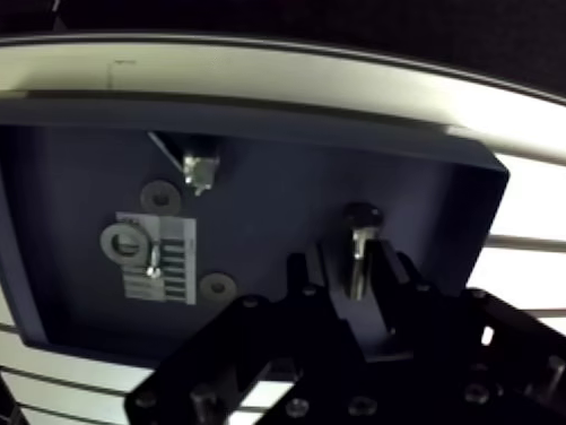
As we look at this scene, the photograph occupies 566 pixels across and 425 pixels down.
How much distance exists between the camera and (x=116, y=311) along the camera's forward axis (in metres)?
0.210

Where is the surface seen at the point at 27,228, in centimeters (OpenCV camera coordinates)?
(-11.3, 0.7, 16.8)

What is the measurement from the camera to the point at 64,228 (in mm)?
183

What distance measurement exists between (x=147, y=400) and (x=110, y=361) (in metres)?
0.129

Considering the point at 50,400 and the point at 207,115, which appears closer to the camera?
the point at 207,115

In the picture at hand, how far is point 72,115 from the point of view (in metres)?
0.133

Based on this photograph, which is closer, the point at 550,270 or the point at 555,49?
the point at 550,270

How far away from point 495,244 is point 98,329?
0.695 feet

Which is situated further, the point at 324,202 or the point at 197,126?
the point at 324,202

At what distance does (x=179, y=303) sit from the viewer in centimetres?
20.6

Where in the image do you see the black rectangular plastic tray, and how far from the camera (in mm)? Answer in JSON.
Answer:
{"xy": [43, 147], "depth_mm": 162}

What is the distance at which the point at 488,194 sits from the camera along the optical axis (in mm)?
155

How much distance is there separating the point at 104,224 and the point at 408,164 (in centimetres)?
13.3

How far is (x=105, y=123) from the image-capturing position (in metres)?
0.132

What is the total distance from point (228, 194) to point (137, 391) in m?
0.099

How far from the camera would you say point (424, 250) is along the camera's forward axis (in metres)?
0.191

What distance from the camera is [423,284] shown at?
139 millimetres

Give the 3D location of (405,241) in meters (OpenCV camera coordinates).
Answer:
(0.055, 0.013, 0.189)
